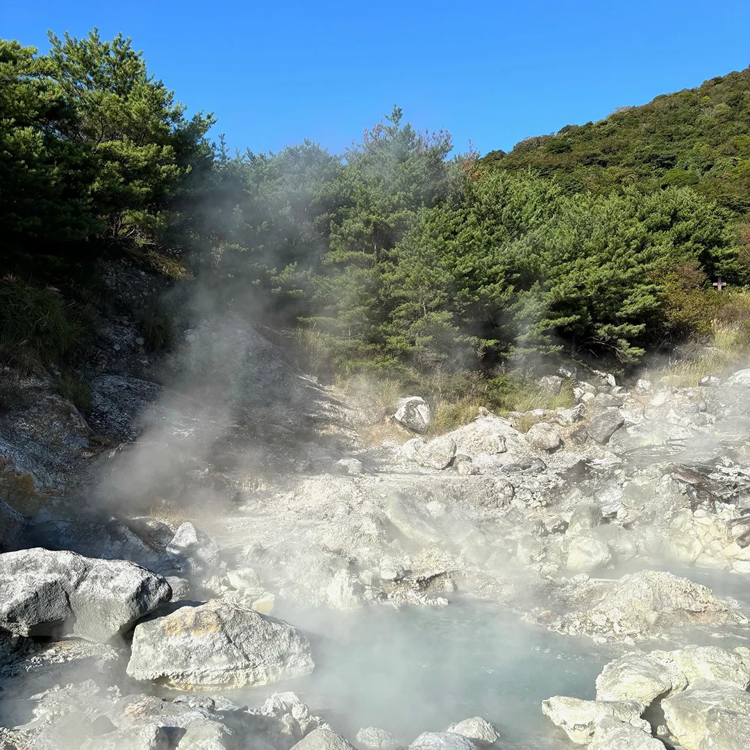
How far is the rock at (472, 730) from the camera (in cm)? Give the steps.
Edge pixels: (450, 725), (497, 741)
Physical size ≈ 33.3 cm
Size in pixels = √((497 - 450)² + (741 - 725)²) = 50 px
Focal length ≈ 640 px
Distance = focal length × physical size / size in pixels = 640 × 33.3 / 50 = 426.2 cm
